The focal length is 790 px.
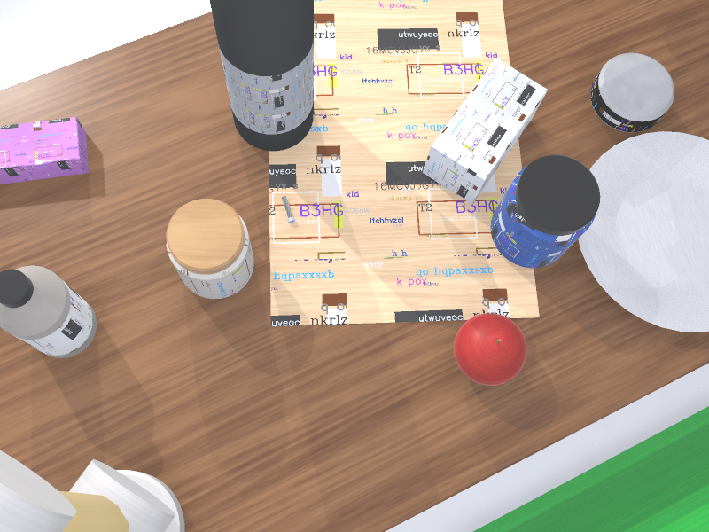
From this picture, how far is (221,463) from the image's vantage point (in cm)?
75.6

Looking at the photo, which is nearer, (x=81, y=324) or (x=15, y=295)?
(x=15, y=295)

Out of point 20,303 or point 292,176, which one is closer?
point 20,303

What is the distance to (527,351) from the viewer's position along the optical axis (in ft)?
2.639

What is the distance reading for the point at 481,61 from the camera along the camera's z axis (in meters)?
0.900

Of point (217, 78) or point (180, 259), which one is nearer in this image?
point (180, 259)

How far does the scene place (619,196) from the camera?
0.854 metres

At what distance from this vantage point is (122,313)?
79.4 centimetres

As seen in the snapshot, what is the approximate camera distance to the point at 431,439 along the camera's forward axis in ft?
2.537

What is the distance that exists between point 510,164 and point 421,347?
0.229 metres

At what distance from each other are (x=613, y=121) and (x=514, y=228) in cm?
21.1

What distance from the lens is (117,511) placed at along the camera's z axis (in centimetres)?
60.2

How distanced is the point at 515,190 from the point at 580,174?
61 mm

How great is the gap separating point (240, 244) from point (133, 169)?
0.642 feet

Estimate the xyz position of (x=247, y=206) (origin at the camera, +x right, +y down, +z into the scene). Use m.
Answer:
(-0.113, -0.064, 0.835)

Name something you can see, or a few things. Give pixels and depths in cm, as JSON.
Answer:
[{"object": "bottle", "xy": [45, 312], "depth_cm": 67.4}, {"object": "box", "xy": [483, 130], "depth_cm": 79.9}, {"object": "can", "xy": [632, 92], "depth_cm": 86.0}, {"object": "jar", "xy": [545, 211], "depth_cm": 72.8}]

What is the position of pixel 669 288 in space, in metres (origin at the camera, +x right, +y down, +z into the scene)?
(0.332, 0.024, 0.828)

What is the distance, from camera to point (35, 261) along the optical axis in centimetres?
80.6
